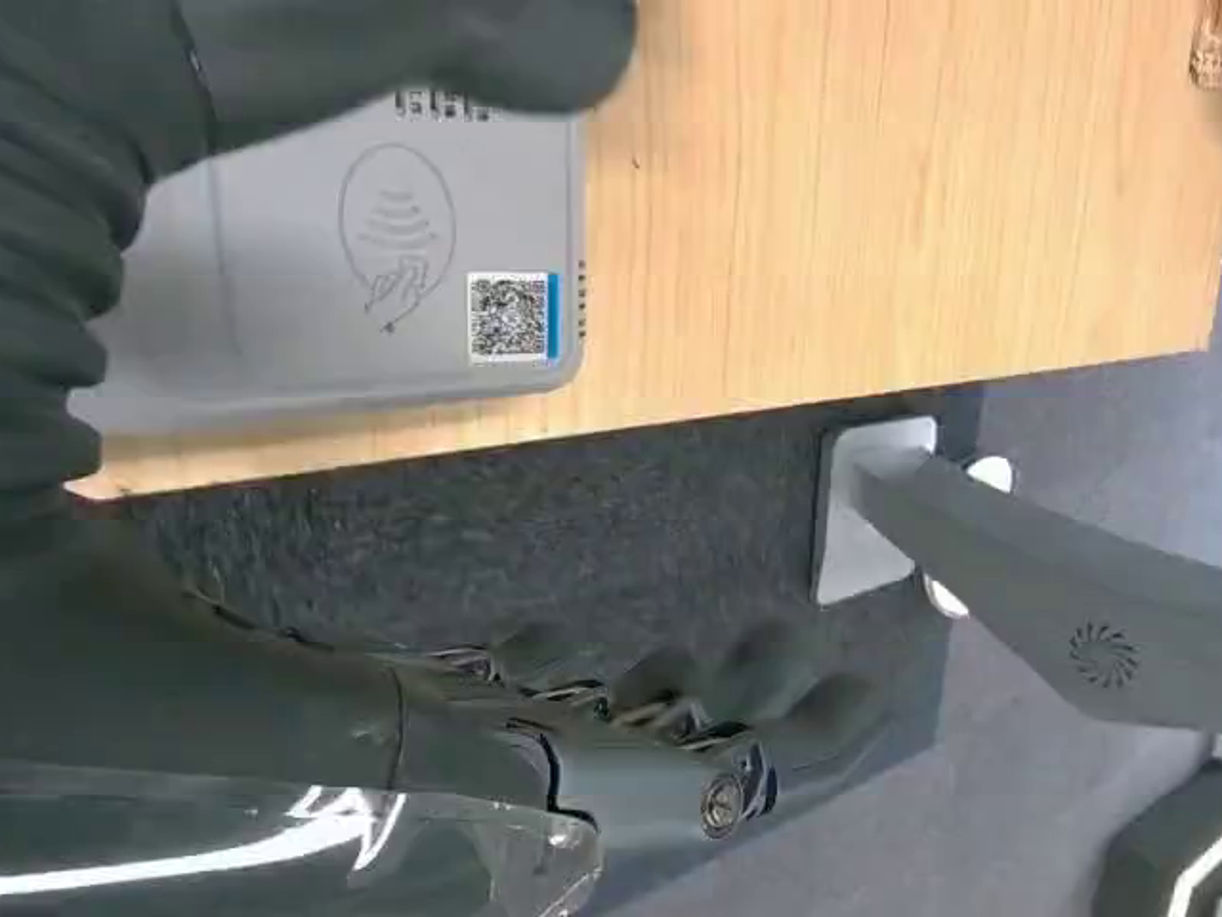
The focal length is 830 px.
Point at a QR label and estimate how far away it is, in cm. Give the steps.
Position in the image: (505, 295)
Edges: (508, 274), (508, 362)
Span in the image = 362 - 274 = 88 px
Real span ~ 2.2 cm
Depth = focal length * real span / span in the image = 830 * 2.2 / 88 = 20.8 cm
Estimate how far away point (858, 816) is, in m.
1.807
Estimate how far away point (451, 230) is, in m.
0.193
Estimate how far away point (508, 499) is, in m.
1.122
